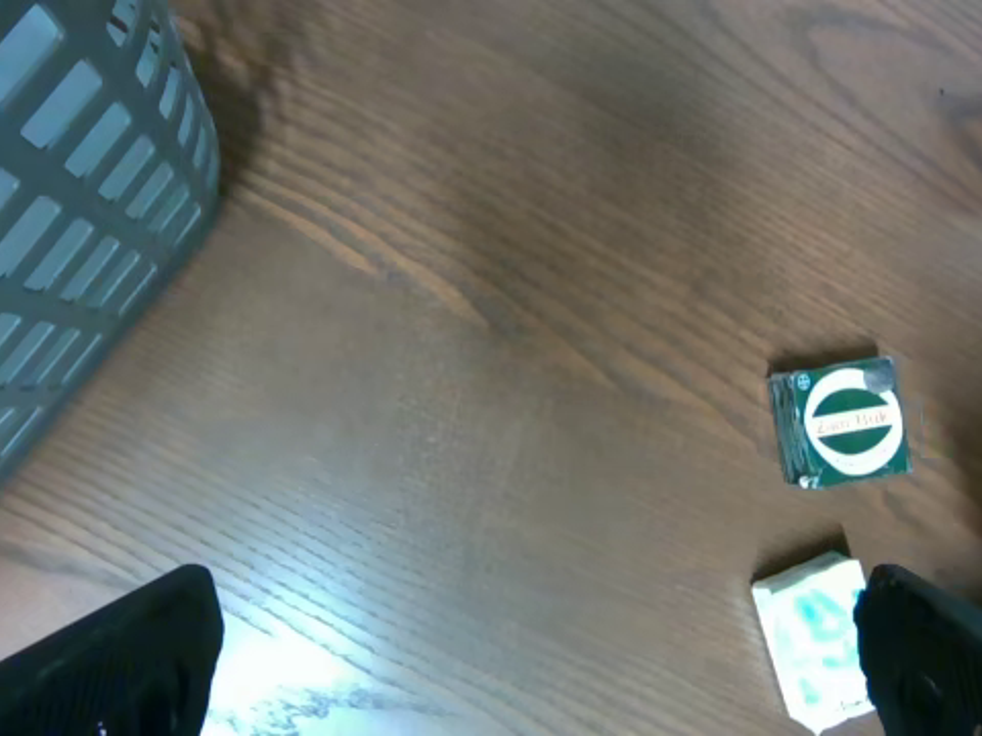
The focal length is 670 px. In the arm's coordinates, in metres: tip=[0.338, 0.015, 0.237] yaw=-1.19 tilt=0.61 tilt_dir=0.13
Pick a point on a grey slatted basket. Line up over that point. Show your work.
Grey slatted basket: pixel (48, 140)
Where the gripper would land: (444, 500)
Gap right in the picture ≈ -0.115 m
Gap up in the picture ≈ 0.102 m
Picture right, in the arm's axes = (cos(yaw), sin(yaw)) = (cos(-1.19), sin(-1.19)) = (0.372, -0.928)
Picture up, in the arm's axes = (-sin(yaw), cos(yaw)) = (0.928, 0.372)
Move = gap right · picture right + gap up · picture up = -0.115 · (0.372, -0.928) + 0.102 · (0.928, 0.372) = (0.052, 0.145) m
Goal = tip + move = (0.338, 0.015) + (0.052, 0.145) = (0.390, 0.160) m
Length of the move = √(0.052² + 0.145²) = 0.154 m
Lined up already (within 0.02 m)? 0.154 ≥ 0.02, so no
